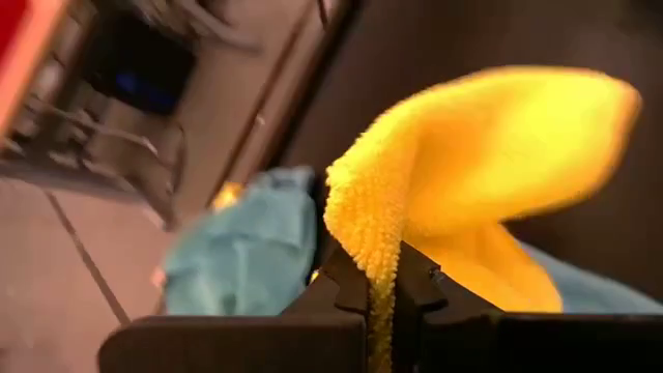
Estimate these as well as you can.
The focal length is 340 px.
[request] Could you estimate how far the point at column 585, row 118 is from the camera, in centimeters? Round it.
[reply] 13
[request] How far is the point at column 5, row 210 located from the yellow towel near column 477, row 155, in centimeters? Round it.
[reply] 449
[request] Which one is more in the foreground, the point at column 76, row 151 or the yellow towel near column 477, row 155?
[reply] yellow towel near column 477, row 155
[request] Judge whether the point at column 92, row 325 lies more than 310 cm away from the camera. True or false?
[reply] False.
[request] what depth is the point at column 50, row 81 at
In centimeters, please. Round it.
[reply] 192
